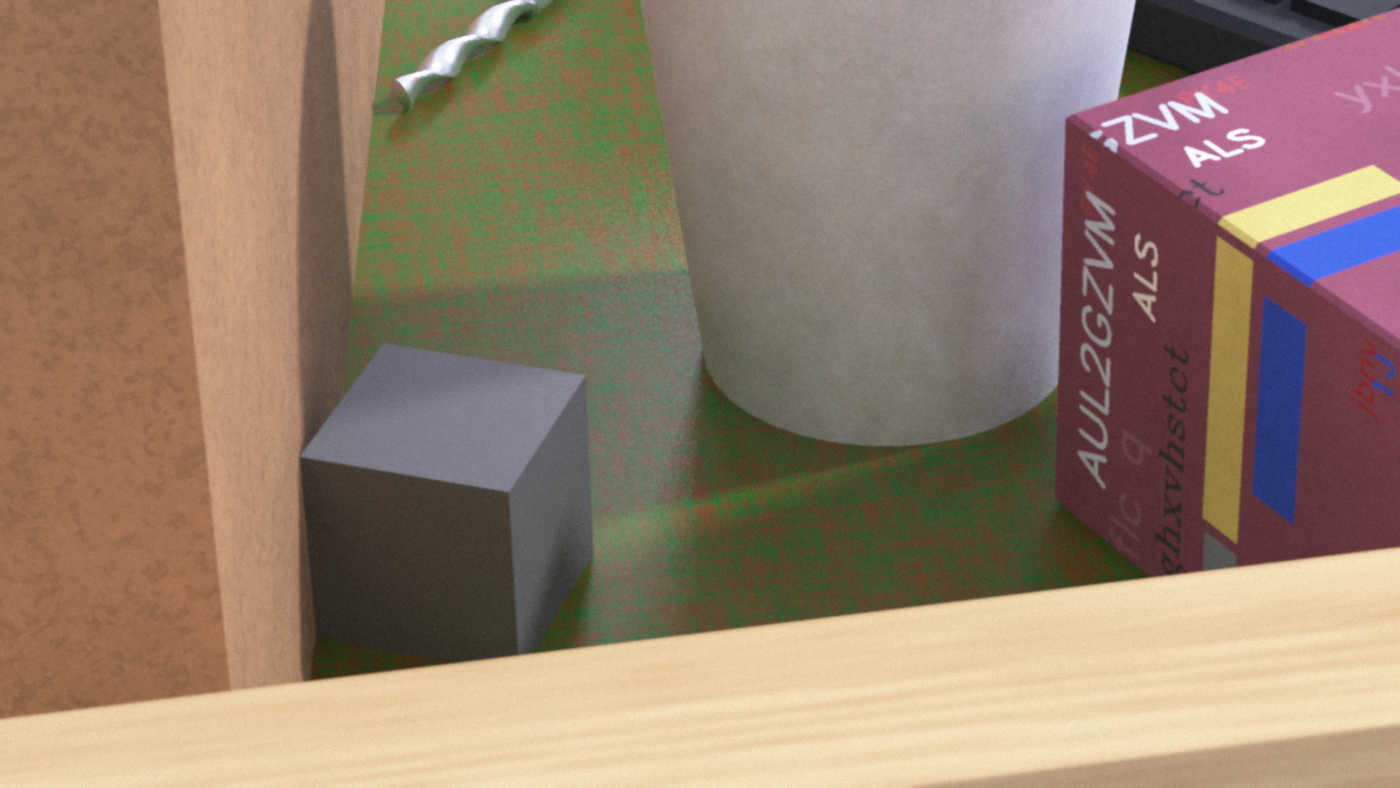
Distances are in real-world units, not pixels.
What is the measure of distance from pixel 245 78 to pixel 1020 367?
154 millimetres

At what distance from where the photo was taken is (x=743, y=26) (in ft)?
1.907

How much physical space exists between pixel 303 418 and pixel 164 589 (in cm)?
10.5

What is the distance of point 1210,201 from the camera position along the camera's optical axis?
0.552 meters

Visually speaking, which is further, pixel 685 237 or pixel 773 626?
pixel 685 237

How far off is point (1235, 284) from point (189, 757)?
0.291m

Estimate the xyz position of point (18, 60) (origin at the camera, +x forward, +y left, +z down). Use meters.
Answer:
(0.436, 0.072, -0.035)

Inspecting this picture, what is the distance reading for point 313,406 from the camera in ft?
1.943

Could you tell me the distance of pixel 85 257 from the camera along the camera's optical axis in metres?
0.450

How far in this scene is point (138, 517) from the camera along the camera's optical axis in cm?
46.8

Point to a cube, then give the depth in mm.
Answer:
[448,506], 564 mm

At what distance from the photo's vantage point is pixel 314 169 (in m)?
0.603

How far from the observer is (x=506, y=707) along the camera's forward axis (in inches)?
11.21

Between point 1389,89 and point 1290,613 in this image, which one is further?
point 1389,89

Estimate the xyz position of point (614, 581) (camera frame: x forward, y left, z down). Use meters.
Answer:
(0.595, 0.012, 0.027)

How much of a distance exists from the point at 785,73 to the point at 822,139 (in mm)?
12

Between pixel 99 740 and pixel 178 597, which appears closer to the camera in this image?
pixel 99 740

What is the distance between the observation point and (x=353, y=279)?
26.21 inches
